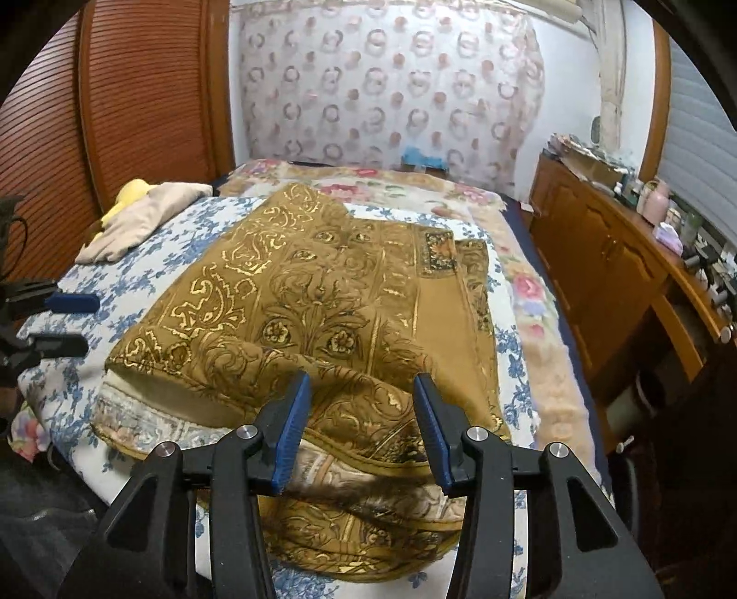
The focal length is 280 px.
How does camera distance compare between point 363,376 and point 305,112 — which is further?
point 305,112

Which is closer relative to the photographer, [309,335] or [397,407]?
[397,407]

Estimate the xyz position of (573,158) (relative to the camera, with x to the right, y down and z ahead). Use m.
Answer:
(1.262, -0.871, 1.156)

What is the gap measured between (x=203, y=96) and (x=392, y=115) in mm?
1294

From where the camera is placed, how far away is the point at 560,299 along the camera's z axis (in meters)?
1.352

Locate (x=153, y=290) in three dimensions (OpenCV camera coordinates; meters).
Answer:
(-0.246, -0.018, 0.273)

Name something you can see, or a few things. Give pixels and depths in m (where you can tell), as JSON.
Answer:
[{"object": "pink-flowered blanket", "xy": [530, 286], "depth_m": 0.741}, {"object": "cluttered wooden sideboard", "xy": [599, 258], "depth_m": 0.975}, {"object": "louvred wooden door", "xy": [138, 92]}, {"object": "golden-brown patterned cloth", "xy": [323, 300], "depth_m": 0.179}, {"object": "beige garment", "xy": [138, 221], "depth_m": 0.356}, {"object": "blue-flowered bedspread", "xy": [69, 378]}]

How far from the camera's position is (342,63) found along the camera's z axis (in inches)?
57.90

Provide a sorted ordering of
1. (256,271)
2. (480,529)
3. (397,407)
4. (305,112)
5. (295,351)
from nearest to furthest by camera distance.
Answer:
(480,529) → (397,407) → (295,351) → (256,271) → (305,112)

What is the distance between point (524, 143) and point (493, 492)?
229.7cm

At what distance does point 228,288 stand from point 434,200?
1168 millimetres

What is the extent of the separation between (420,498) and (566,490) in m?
0.085

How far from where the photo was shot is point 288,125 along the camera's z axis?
6.071 ft

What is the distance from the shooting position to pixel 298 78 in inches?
61.96

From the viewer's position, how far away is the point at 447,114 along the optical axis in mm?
1604

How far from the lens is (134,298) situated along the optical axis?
0.856 ft

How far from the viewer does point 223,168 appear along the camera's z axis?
4.386ft

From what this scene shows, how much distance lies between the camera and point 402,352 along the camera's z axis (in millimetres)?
157
